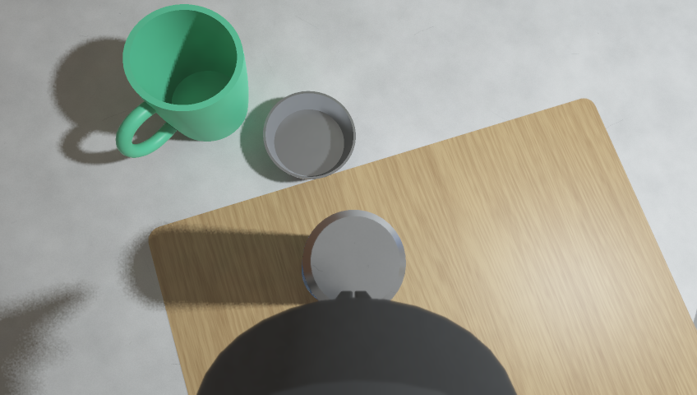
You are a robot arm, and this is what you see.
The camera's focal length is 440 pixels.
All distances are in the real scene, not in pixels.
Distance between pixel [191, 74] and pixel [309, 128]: 11 cm
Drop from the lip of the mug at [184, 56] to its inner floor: 8 cm
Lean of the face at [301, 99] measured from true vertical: 15 deg
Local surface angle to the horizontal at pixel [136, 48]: 89 deg
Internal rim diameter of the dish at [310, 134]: 7 cm
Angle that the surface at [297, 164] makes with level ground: 0 deg
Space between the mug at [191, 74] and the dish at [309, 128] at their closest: 2 cm
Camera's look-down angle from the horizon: 77 deg
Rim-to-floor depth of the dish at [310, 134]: 2 cm
